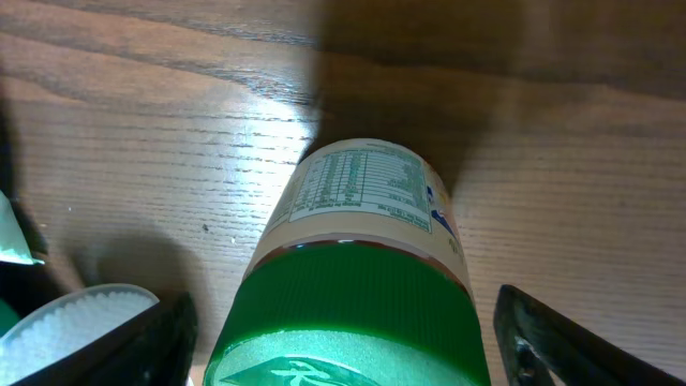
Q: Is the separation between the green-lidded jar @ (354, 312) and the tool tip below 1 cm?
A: No.
